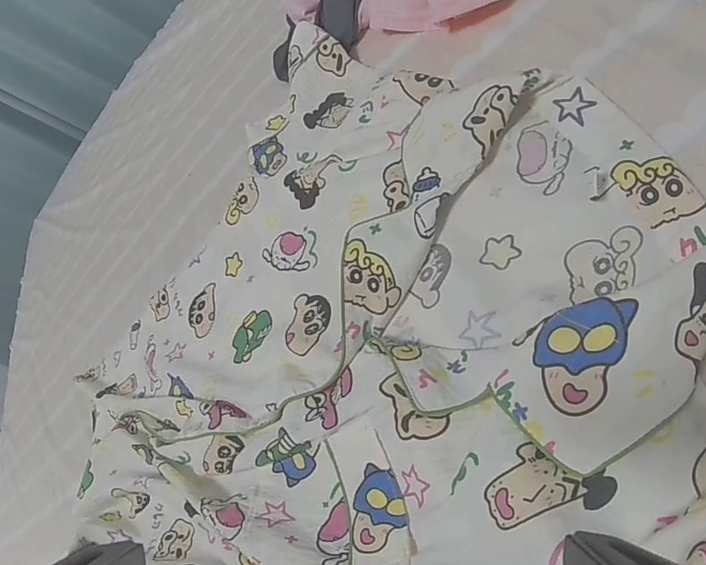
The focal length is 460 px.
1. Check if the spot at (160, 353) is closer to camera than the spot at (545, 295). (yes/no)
no
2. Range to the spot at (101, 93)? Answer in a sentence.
Its depth is about 1432 mm.
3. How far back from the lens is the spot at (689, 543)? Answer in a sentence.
I'd estimate 141 mm.
